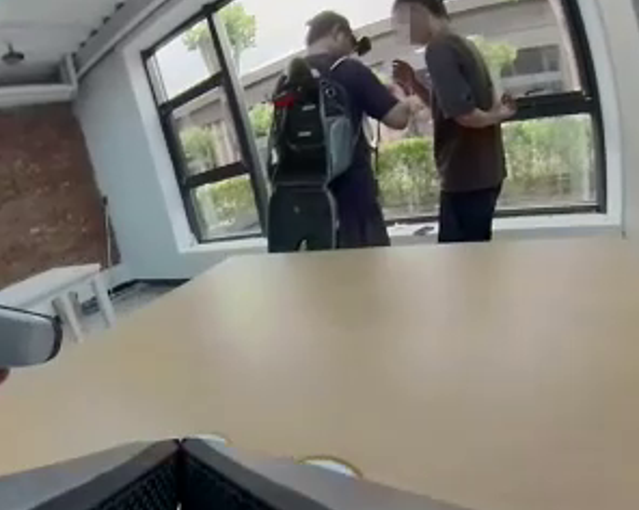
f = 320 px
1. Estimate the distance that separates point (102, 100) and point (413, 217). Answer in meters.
My estimate is 3.20 meters.
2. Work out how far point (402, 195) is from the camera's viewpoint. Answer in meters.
It's roughly 2.54 meters from the lens.
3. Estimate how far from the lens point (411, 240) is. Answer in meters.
It's about 2.24 meters away.
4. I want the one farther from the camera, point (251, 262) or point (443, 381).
Point (251, 262) is the farther one.
